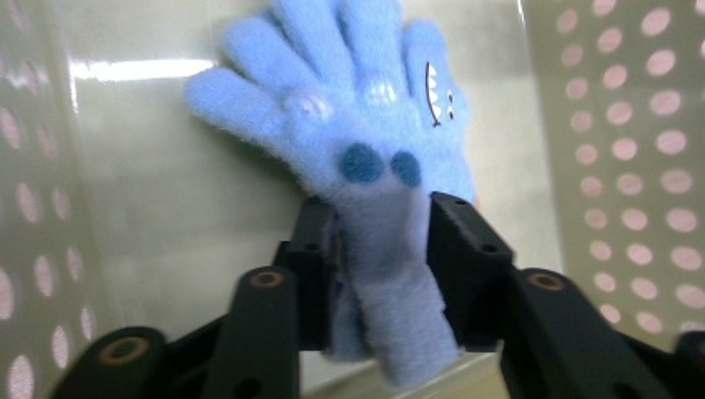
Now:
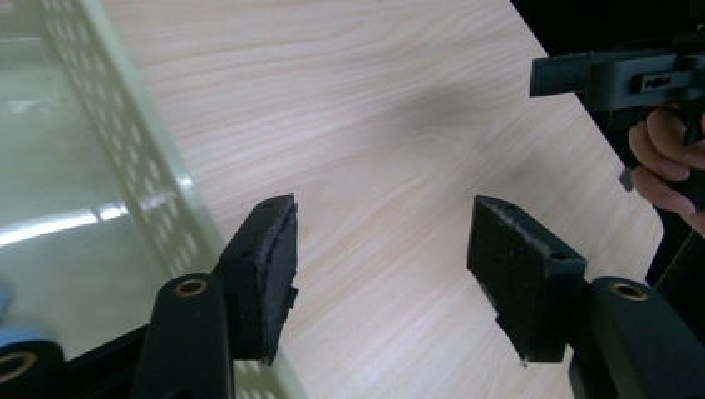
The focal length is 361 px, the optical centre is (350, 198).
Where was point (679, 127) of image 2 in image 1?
out of view
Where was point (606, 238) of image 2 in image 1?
out of view
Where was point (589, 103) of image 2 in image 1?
moved
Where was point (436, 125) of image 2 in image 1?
out of view
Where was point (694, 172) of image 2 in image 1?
out of view
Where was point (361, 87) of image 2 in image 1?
out of view
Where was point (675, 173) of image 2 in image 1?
out of view
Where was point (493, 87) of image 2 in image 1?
out of view
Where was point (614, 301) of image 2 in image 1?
on the gripper
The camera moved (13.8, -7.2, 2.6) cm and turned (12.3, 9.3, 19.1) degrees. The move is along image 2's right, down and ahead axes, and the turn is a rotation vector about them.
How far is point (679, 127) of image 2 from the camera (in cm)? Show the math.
Match in image 1: out of view, so can't triangulate
Depth by eye ≈ 21.4 cm
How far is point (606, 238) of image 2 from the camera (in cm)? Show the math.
Match in image 1: out of view, so can't triangulate
Depth by eye ≈ 38.7 cm
